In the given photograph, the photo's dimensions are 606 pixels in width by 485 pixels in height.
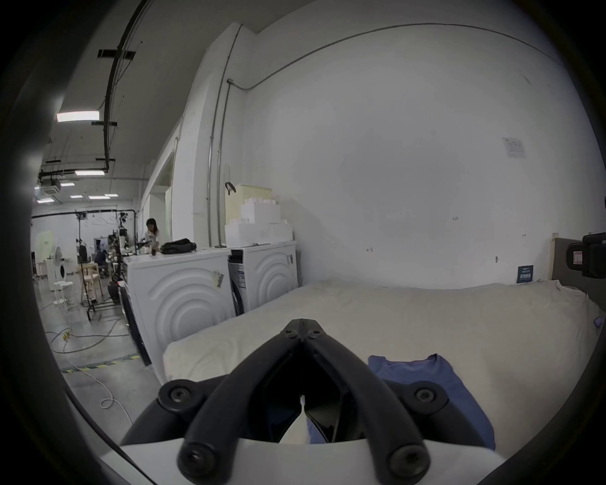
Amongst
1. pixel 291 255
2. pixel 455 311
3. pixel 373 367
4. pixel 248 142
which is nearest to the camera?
pixel 373 367

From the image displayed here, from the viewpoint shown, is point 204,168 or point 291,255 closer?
point 291,255

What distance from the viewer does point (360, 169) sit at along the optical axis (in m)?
1.267

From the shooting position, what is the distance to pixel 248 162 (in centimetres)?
199.9

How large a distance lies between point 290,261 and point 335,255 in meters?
0.372

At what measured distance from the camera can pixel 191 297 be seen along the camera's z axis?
2.424ft

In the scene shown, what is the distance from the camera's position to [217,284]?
34.66 inches

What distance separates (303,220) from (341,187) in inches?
17.75

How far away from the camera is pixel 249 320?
2.574 ft

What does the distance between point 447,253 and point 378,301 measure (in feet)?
2.029

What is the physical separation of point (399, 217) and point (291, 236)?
35.17 inches

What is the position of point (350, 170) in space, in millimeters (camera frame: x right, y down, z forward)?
(375, -577, 1312)

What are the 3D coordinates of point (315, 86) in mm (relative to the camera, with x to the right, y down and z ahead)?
(122, -1644, 1394)

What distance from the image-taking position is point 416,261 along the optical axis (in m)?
1.088

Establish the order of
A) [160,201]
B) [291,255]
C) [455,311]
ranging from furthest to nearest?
[160,201]
[291,255]
[455,311]

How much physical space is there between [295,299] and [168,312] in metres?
0.704

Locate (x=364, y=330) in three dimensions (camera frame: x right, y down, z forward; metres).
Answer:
(0.241, 0.348, 0.632)

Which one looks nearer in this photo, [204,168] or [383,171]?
[383,171]

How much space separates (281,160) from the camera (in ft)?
5.568

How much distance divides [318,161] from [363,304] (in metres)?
1.216

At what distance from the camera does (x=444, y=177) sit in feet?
3.031

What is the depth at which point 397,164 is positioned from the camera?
43.57 inches

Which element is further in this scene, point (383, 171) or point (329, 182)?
point (329, 182)
